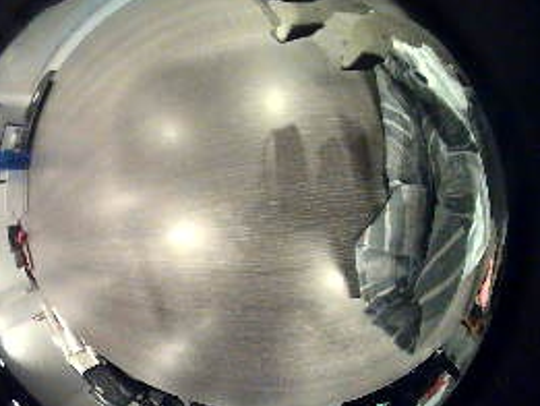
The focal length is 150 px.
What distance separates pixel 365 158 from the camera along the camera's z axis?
0.10m

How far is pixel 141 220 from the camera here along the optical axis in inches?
3.91

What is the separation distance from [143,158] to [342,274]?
0.18 m

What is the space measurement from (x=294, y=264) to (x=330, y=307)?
0.158ft

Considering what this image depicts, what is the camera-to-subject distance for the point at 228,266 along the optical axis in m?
0.10

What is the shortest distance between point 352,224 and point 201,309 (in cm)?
13.3

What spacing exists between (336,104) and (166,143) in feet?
0.42

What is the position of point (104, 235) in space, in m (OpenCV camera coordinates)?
(-0.167, 0.029, 0.098)

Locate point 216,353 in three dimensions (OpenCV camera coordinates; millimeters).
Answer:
(-43, 145, 101)

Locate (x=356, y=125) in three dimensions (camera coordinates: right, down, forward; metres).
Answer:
(0.064, -0.056, 0.101)

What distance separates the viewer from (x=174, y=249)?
0.10 metres

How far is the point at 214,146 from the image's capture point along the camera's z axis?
0.328 ft

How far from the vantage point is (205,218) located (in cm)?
10.0

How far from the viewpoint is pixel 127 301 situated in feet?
0.33

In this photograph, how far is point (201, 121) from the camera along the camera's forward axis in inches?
3.93

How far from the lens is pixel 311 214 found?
101mm

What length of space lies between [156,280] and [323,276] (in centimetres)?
13.7

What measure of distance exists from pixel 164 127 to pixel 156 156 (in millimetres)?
25
